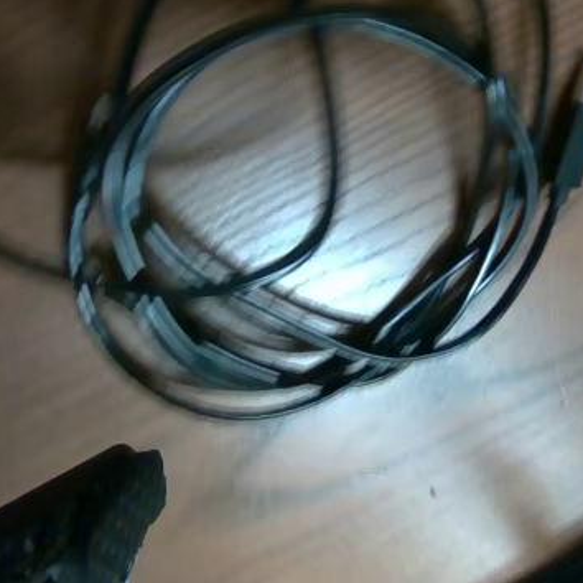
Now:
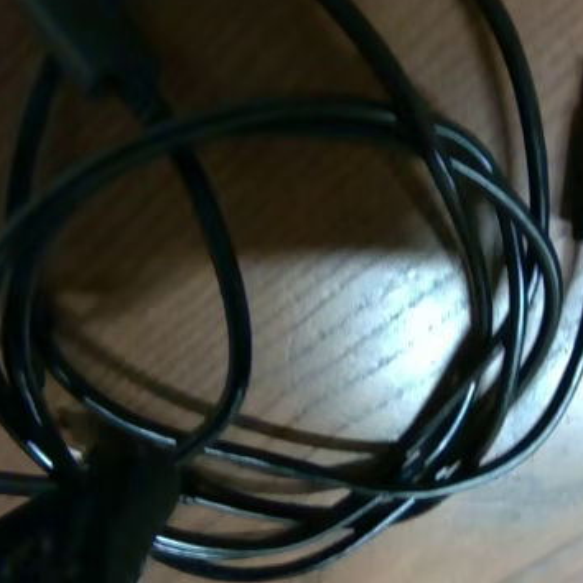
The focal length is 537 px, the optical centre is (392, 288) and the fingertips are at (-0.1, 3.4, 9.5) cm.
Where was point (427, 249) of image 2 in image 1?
[439, 165]
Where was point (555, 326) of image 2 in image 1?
[512, 248]
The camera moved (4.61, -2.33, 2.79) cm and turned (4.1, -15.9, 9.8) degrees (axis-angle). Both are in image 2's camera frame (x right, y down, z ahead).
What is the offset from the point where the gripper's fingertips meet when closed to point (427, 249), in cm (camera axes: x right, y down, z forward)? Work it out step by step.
Same point in image 1: (439, 165)
Lens distortion: small
Without the rotation = (439, 165) rotated by (-4.1, 15.9, -9.8) degrees = (574, 179)
Shift in x = 574 - 427 = 147 px
Pixels from centre = 574 - 392 = 182 px
Depth = (focal length × move right - pixels from centre × move ahead) / shift = (537 × 4.61 - 182 × 2.79) / 147 = (2475.57 - 507.78) / 147 = 1967.79 / 147 = 13.4 cm
Right of the camera = (x - centre x) × depth / focal length = (427 - 392) × 13.4 / 537 = 0.9 cm
Down from the camera = (y - centre y) × depth / focal length = (249 - 288) × 13.4 / 537 = -1.0 cm
From the fingertips = (right, down, depth) - fingertips = (0.9, -1.0, 13.4) - (-0.1, 3.4, 9.5) = (1.0, -4.4, 3.9) cm
Is that point where the fingertips would close? no
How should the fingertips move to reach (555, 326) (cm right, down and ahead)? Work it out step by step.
Same point in image 1: (512, 248)
Lens distortion: small
Without the rotation = (512, 248) rotated by (-4.1, 15.9, -9.8) degrees = (675, 249)
Shift in x = 675 - 555 = 120 px
Pixels from centre = 675 - 392 = 283 px
Depth = (focal length × move right - pixels from centre × move ahead) / shift = (537 × 4.61 - 283 × 2.79) / 120 = (2475.57 - 789.57) / 120 = 1686 / 120 = 14.1 cm
Right of the camera = (x - centre x) × depth / focal length = (555 - 392) × 14.1 / 537 = 4.3 cm
Down from the camera = (y - centre y) × depth / focal length = (326 - 288) × 14.1 / 537 = 1.0 cm
From the fingertips = (right, down, depth) - fingertips = (4.3, 1.0, 14.1) - (-0.1, 3.4, 9.5) = (4.4, -2.4, 4.6) cm
Is that point where the fingertips would close? no
